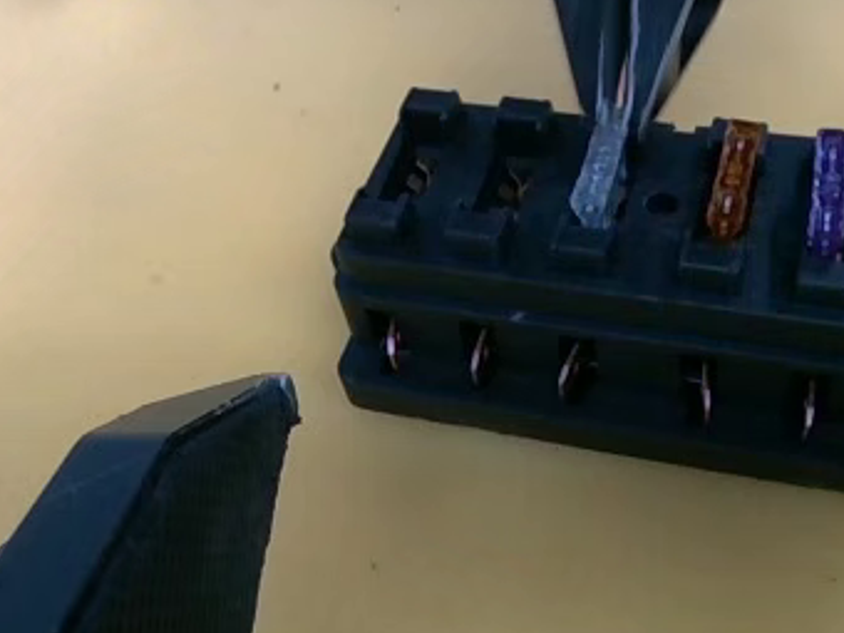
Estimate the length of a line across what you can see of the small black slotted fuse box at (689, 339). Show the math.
Real span ≈ 4.9 cm
Edge pixels: (682, 463), (702, 129)
Apparent span = √((702 − 682)² + (463 − 129)²) = 335 px
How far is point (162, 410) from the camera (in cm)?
8.4
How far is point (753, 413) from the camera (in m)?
0.138
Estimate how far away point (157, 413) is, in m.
0.083
